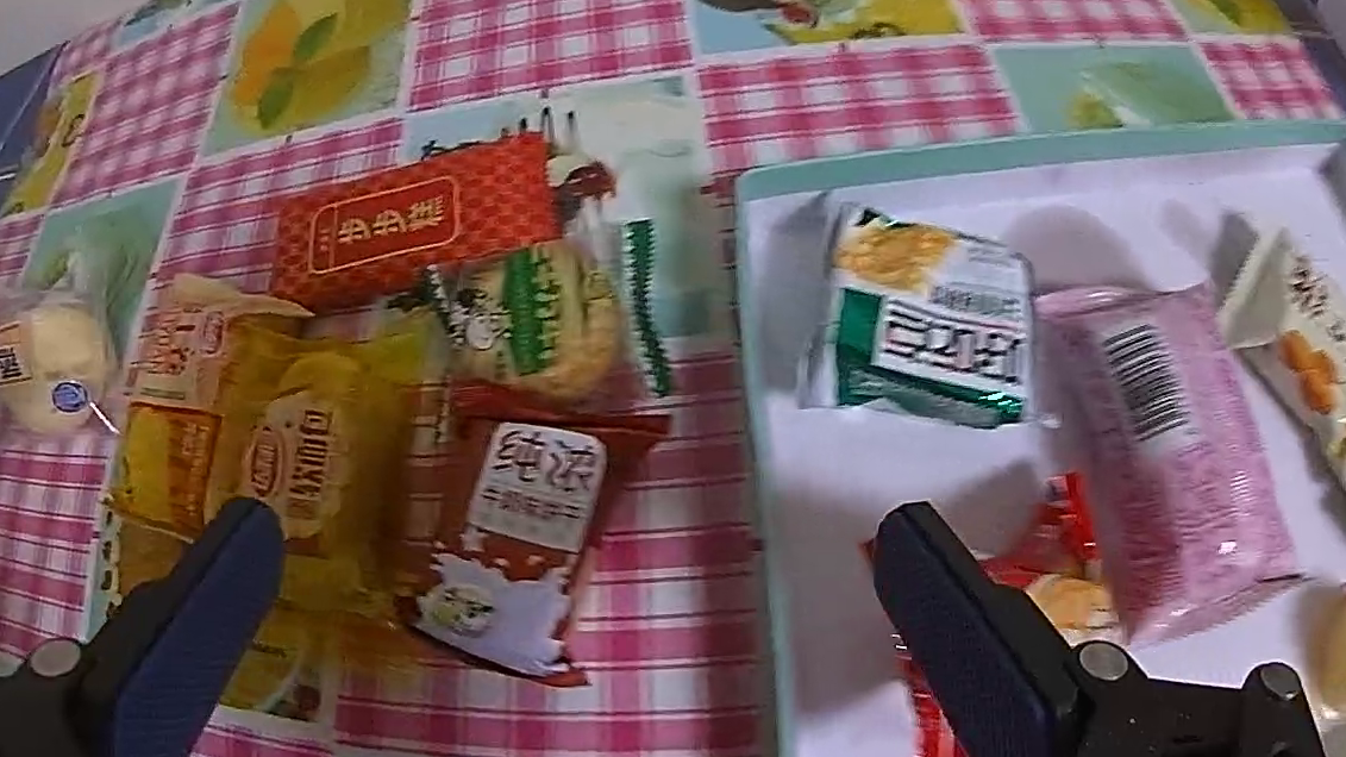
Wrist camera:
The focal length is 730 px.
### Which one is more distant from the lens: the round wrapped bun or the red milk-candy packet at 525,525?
round wrapped bun

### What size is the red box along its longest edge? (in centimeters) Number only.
11.2

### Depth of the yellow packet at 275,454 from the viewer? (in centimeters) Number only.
18.5

